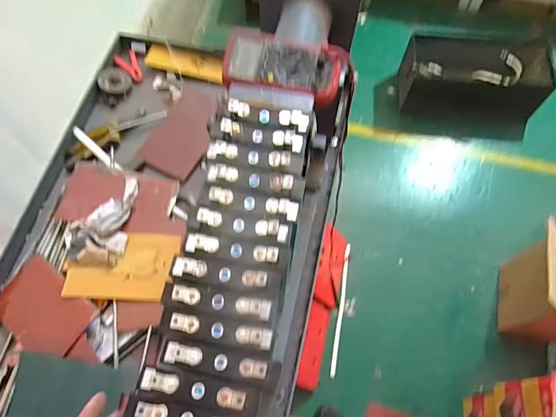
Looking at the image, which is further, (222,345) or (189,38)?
(189,38)

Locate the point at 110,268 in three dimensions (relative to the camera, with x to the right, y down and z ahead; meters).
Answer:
(-0.315, 0.114, 0.726)

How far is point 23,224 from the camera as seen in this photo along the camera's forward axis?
81.8 centimetres

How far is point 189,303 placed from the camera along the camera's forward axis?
448 mm

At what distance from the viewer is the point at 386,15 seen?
7.705ft

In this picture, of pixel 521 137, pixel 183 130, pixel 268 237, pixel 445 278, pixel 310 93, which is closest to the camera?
pixel 268 237

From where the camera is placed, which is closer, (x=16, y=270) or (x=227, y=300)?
(x=227, y=300)

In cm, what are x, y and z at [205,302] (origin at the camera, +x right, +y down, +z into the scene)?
(-8.6, 11.3, 45.5)

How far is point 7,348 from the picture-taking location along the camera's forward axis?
0.704 m

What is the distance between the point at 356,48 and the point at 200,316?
177.4cm

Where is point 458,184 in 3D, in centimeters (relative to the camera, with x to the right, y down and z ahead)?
(75.4, -9.5, 167.3)

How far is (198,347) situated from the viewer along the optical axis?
430mm

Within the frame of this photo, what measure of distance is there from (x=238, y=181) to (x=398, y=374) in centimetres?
113.3

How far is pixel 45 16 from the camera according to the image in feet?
4.664

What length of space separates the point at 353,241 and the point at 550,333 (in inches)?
27.63

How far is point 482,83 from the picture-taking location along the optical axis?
1.551 metres

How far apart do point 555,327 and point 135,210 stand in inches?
49.62

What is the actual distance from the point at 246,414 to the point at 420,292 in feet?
4.026

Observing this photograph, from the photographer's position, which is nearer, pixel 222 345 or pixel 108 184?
pixel 222 345

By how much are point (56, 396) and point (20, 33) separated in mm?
1216

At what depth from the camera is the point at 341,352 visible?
1.379m

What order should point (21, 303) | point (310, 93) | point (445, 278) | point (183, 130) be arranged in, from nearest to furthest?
point (310, 93) < point (21, 303) < point (183, 130) < point (445, 278)

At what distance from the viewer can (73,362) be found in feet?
2.117
